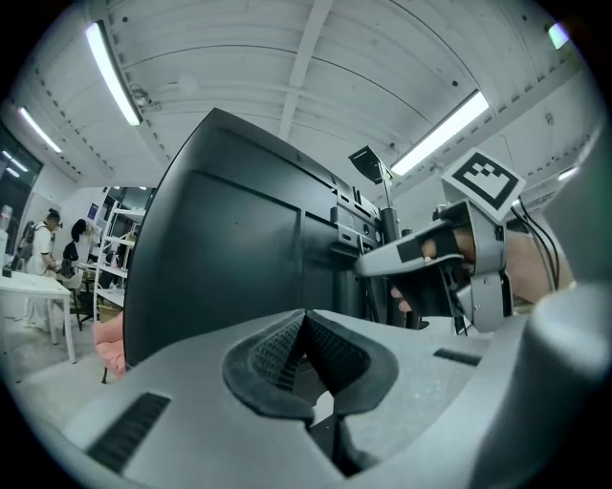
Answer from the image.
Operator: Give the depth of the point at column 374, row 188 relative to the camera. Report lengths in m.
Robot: I'd say 2.406 m.
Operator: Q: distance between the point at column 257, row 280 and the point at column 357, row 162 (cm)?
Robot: roughly 66.9 cm
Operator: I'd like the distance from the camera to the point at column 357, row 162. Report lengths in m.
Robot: Roughly 0.614 m from the viewpoint.
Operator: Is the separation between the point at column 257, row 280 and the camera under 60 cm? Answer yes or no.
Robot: yes
